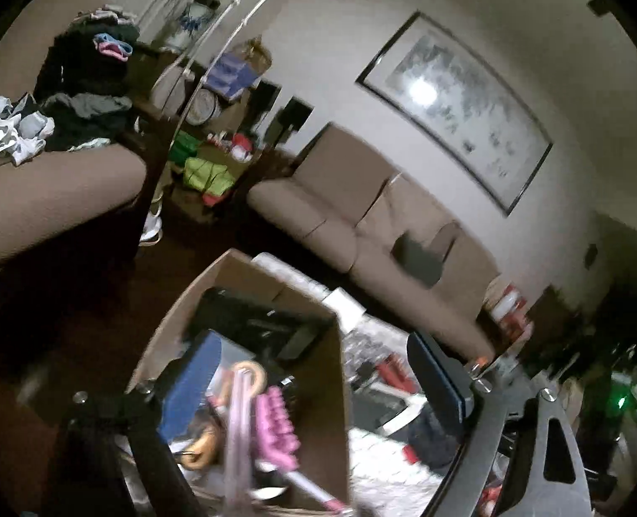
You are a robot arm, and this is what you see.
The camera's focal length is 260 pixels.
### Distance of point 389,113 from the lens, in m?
1.659 metres

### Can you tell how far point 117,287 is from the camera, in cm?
72.0 centimetres

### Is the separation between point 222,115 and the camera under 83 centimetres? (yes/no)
no

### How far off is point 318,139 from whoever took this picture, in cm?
166.8 centimetres

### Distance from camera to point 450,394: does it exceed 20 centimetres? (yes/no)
no

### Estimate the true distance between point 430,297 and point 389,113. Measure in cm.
133.9 centimetres

